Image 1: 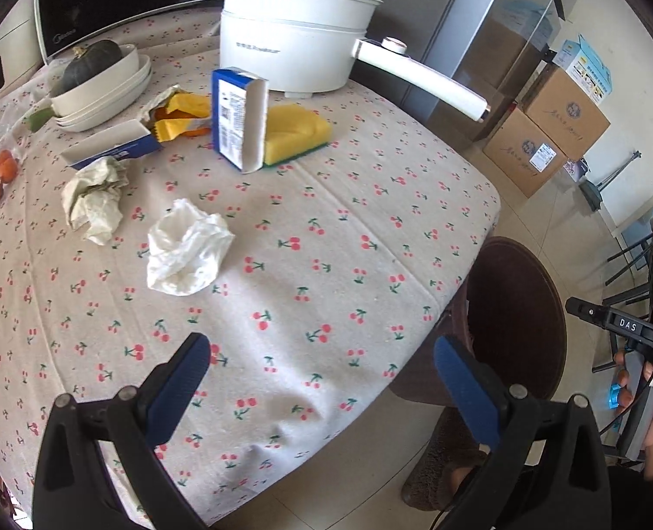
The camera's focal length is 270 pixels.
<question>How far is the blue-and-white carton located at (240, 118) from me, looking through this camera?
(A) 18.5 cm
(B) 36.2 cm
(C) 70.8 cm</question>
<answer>A</answer>
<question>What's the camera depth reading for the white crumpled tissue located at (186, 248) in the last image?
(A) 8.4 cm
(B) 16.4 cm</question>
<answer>B</answer>
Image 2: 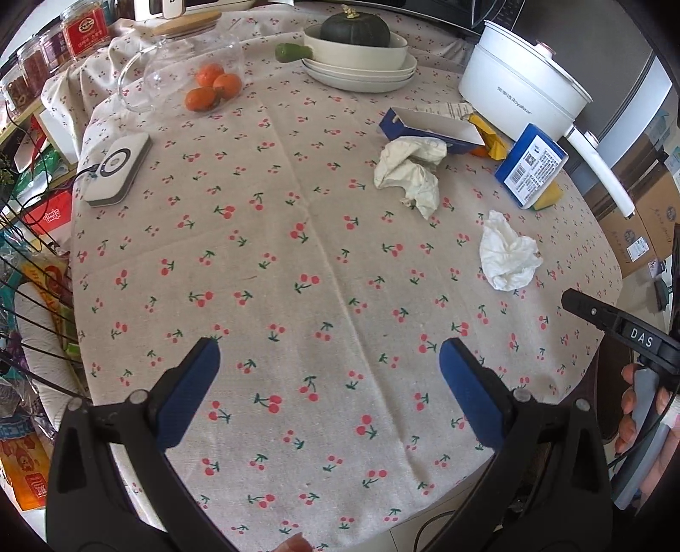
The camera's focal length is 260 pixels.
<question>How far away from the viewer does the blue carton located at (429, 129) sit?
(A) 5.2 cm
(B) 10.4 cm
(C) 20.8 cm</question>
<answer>C</answer>
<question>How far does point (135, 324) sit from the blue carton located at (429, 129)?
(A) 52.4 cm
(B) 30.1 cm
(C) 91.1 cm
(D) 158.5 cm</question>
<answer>B</answer>
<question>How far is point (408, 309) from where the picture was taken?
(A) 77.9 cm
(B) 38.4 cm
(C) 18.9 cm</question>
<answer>C</answer>
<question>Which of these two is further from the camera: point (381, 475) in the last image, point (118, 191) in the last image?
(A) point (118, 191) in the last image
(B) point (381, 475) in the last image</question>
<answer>A</answer>
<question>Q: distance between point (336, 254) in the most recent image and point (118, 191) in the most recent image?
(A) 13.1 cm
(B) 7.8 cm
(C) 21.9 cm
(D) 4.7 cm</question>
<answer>C</answer>
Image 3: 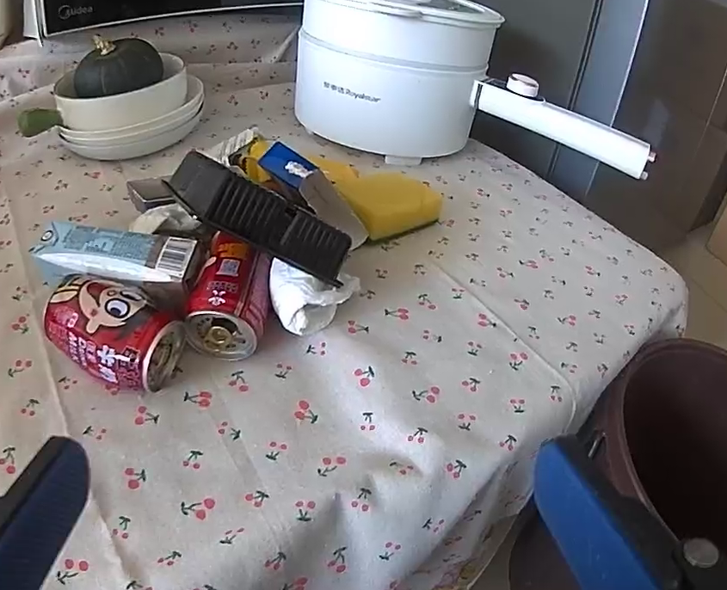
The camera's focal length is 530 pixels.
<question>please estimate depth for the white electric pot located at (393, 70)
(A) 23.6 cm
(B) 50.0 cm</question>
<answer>B</answer>
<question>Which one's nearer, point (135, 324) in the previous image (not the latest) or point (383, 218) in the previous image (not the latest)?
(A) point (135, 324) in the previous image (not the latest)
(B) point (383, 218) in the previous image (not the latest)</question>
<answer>A</answer>
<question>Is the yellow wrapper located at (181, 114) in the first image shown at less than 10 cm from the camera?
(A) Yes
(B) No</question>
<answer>B</answer>
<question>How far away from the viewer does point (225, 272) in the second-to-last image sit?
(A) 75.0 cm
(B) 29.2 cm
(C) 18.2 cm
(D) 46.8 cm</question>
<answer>C</answer>
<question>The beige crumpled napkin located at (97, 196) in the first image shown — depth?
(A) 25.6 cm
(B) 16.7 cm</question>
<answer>B</answer>
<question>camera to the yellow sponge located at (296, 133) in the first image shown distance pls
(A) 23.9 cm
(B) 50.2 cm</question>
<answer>A</answer>
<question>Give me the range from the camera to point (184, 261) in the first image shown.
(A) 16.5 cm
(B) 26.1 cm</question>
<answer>A</answer>
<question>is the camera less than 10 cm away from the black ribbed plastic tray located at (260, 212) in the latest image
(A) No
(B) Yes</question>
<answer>A</answer>
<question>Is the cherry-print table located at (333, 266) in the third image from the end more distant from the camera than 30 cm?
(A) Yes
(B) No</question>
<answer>B</answer>
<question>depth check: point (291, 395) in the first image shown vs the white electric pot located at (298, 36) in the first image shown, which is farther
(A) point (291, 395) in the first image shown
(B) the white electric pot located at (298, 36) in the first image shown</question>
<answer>B</answer>
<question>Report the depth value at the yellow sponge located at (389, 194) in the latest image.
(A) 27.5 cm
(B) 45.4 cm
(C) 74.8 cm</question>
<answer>B</answer>
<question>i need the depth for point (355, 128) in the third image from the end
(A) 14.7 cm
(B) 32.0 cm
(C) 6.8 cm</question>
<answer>B</answer>
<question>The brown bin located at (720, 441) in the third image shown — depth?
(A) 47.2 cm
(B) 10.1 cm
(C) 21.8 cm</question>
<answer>A</answer>
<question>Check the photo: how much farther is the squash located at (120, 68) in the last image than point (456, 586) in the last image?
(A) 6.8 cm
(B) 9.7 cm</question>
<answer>A</answer>
